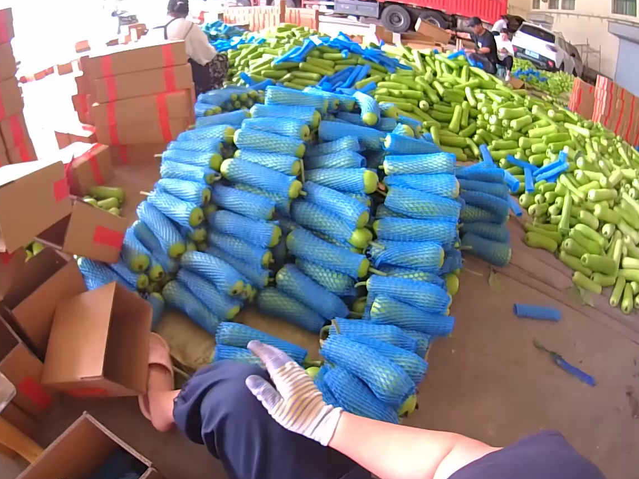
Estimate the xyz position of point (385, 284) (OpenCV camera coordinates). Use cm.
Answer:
(18.3, 12.1, 91.5)

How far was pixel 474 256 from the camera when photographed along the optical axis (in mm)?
1287

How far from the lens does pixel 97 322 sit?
2.010ft

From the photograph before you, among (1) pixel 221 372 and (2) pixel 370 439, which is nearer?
(2) pixel 370 439

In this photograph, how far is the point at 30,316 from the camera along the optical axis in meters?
0.626

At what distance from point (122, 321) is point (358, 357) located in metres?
0.548

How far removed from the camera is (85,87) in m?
1.413

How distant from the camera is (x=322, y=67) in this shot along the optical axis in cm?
225.4

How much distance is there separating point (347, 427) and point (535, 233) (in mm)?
1398

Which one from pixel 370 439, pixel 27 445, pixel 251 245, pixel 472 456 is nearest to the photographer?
pixel 472 456

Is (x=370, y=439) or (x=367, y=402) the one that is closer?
(x=370, y=439)

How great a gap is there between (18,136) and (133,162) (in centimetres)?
64.9

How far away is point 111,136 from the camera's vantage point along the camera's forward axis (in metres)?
1.497

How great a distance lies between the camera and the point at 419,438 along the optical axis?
335mm

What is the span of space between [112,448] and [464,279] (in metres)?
1.198

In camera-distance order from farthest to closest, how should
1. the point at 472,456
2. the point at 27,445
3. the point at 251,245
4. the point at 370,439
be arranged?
the point at 251,245 > the point at 27,445 > the point at 370,439 > the point at 472,456

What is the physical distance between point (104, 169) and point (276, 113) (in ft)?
3.220

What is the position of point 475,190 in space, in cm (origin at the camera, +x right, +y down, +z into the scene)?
(62.2, -18.0, 123.6)

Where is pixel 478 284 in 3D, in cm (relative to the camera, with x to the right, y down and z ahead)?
(61.2, 16.8, 119.4)

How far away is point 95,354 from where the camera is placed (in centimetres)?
57.0

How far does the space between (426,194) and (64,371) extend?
105.4 centimetres

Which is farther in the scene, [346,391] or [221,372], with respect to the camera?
[346,391]

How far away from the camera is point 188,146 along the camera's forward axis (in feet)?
3.660
